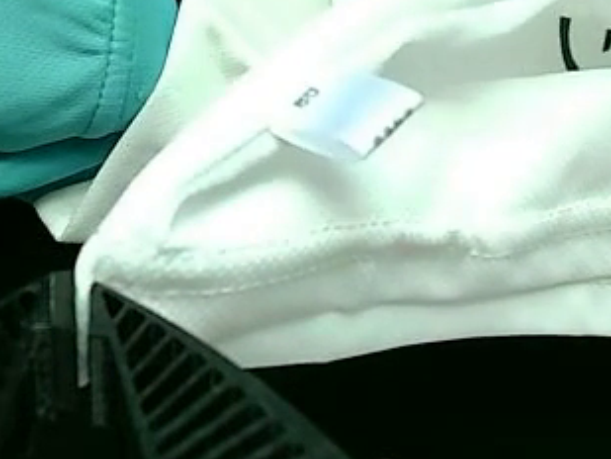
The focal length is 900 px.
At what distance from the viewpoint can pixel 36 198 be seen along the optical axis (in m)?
0.25

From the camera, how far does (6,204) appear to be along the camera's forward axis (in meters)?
0.28

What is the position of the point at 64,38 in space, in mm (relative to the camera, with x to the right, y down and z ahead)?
(-60, -48, 217)

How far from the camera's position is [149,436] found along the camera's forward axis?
101mm

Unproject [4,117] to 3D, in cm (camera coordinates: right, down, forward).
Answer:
(-7.5, -2.8, 21.6)

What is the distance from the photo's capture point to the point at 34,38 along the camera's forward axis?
0.21 metres

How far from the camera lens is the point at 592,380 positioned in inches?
11.76

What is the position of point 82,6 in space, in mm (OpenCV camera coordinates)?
(-55, -56, 218)

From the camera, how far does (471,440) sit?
11.86 inches

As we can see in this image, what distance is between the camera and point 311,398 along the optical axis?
297mm

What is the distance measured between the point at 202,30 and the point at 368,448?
0.478 feet

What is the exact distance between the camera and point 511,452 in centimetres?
30.2

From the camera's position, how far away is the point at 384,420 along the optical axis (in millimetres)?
300
